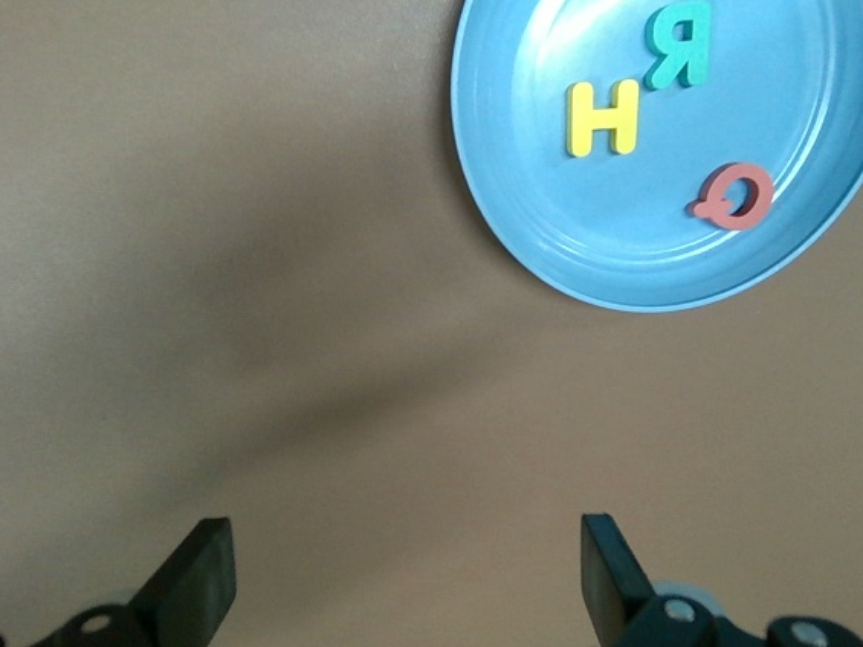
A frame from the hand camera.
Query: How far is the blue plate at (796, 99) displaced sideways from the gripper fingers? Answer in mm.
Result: 172 mm right
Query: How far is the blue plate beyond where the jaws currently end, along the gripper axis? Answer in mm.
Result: 121 mm
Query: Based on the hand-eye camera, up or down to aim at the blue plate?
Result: up
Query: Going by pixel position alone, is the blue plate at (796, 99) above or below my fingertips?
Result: above
